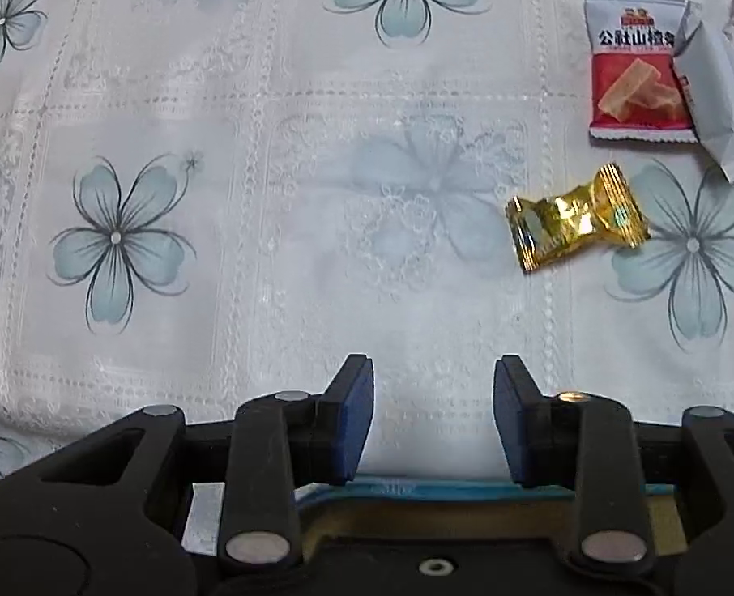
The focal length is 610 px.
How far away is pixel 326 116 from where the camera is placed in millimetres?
256

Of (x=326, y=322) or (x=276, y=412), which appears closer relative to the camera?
(x=276, y=412)

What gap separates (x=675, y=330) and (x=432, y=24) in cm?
17.3

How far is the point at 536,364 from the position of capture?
0.23 m

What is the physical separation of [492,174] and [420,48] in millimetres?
69

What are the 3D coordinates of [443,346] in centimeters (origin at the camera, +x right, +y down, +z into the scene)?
(3.0, 1.9, 23.6)

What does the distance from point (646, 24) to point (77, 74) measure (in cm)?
28.6

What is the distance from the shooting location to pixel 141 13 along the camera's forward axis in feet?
0.92

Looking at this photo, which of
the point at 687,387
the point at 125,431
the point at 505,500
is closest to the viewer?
the point at 125,431

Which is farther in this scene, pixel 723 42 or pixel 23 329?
pixel 23 329

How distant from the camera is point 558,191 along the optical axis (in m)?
0.24

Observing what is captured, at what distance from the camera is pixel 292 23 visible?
26.6 cm

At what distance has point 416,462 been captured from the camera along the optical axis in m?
0.23

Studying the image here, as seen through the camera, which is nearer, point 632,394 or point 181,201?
point 632,394

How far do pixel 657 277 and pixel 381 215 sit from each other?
0.12 metres

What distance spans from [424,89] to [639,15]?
0.11 meters

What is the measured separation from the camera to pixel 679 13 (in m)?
0.23

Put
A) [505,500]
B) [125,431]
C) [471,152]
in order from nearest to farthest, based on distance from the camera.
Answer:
[125,431] → [505,500] → [471,152]

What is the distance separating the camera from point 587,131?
23.9cm

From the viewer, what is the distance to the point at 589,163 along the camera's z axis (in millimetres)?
238

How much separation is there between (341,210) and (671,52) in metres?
0.16

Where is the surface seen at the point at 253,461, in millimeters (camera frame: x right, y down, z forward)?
(-17, 24, 86)

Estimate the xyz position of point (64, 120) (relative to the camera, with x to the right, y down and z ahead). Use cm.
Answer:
(-16.0, -8.7, 27.7)
